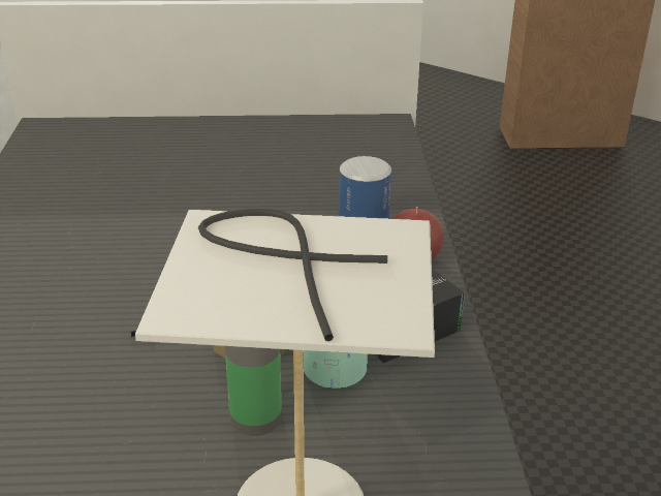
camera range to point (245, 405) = 91.8 centimeters
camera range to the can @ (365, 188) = 121.9 centimeters
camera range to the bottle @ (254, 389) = 90.5 centimeters
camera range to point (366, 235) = 75.4 centimeters
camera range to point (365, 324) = 64.5 centimeters
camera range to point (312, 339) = 63.0 centimeters
